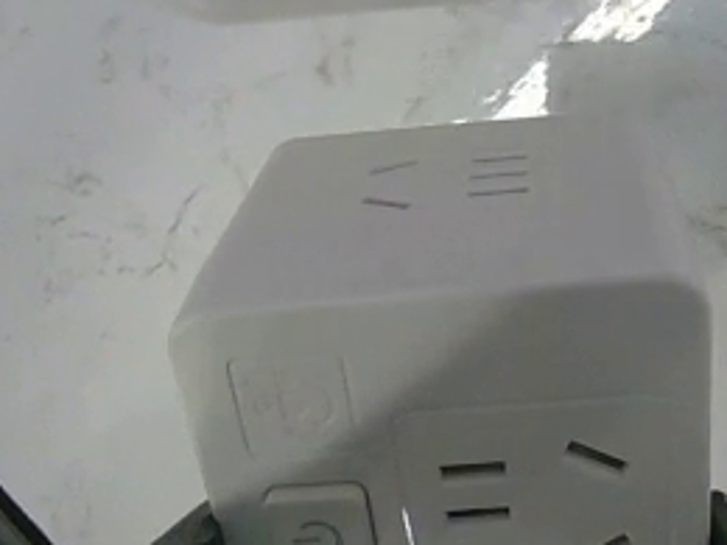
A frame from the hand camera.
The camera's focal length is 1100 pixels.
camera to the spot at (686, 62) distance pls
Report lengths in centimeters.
It's roughly 20 cm from the lens.

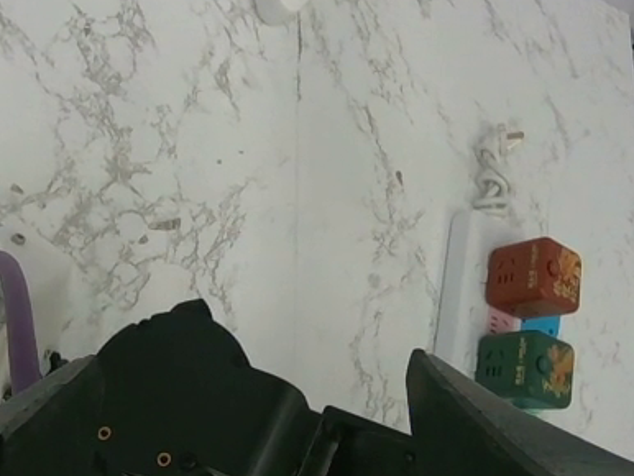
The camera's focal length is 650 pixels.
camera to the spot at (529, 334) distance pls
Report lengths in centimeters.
It's roughly 54 cm from the lens.

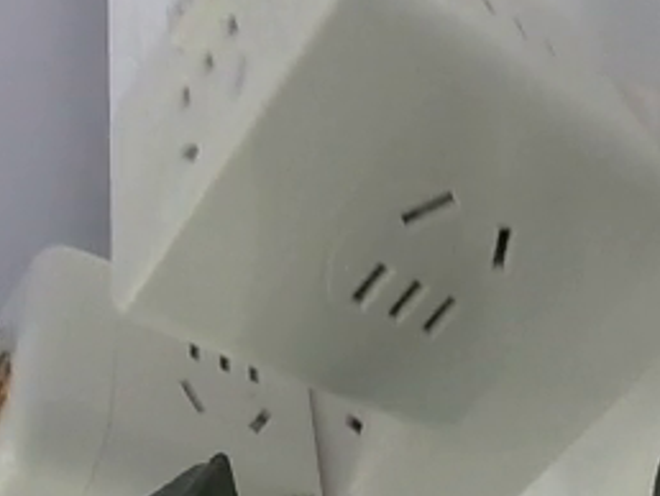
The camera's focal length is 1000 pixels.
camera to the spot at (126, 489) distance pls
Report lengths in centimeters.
It's roughly 16 cm from the lens.

